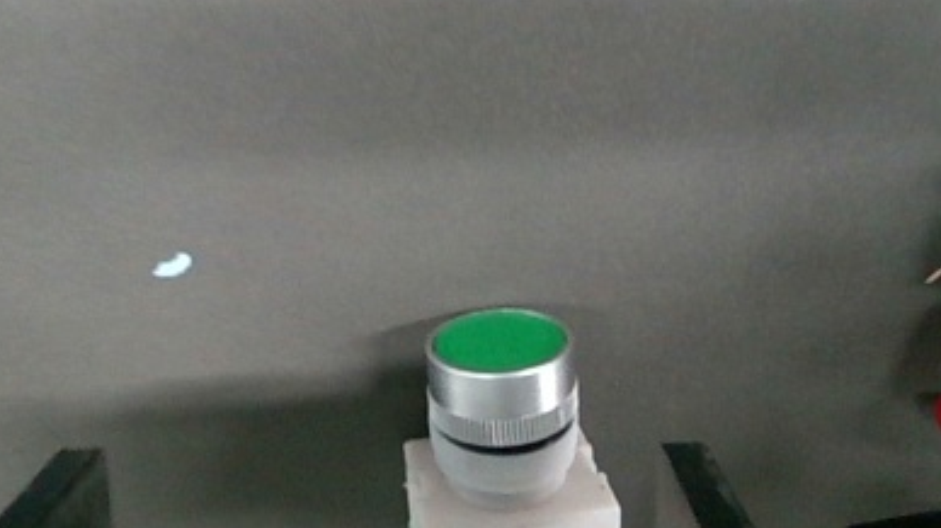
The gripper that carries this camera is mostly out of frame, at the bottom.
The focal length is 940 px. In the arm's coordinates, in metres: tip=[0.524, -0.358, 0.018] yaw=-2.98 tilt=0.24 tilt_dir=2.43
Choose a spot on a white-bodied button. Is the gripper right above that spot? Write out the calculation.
White-bodied button: at (515, 492)
Spot straight below the gripper: (375, 432)
Error right in the picture ≈ 0.023 m
Error up in the picture ≈ 0.002 m
Picture right, in the arm's axes = (cos(yaw), sin(yaw)) = (cos(-2.98), sin(-2.98)) = (-0.987, -0.161)
Picture up, in the arm's axes = (-sin(yaw), cos(yaw)) = (0.161, -0.987)
Move = error right × picture right + error up × picture up = 0.023 × (-0.987, -0.161) + 0.002 × (0.161, -0.987) = (-0.022, -0.006) m
Goal = tip + move = (0.524, -0.358) + (-0.022, -0.006) = (0.502, -0.364) m
Length of the move = √((-0.022)² + (-0.006)²) = 0.023 m
Lined up (within 0.02 m)? 0.023 ≥ 0.02, so no
